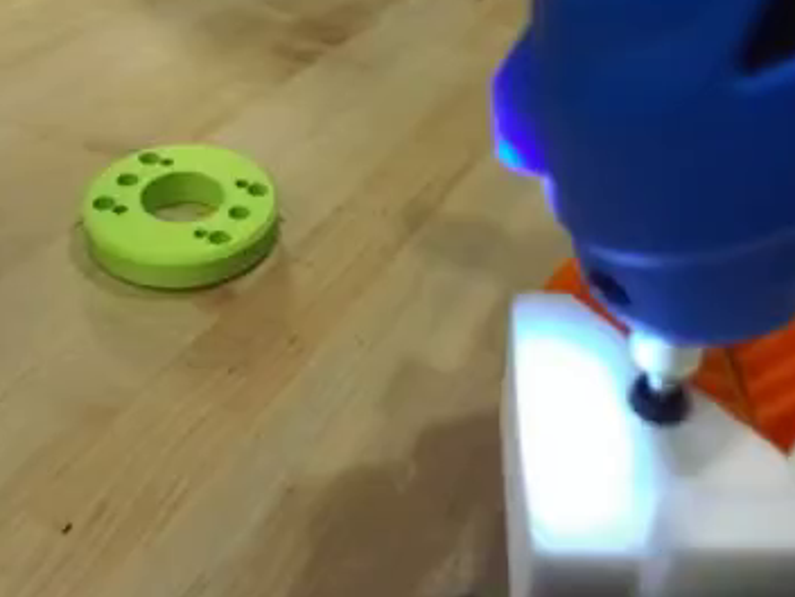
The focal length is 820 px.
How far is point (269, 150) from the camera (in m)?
0.466
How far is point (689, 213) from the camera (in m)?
0.116
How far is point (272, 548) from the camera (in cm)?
28.6
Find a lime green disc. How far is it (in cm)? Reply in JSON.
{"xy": [181, 215], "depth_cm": 40.6}
